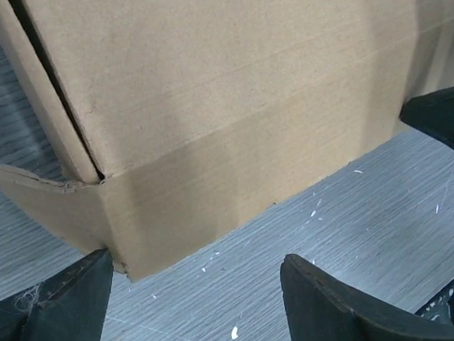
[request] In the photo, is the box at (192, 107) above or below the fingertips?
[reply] above
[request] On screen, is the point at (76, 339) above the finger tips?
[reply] no
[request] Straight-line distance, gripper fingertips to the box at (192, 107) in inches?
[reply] about 2.3 inches
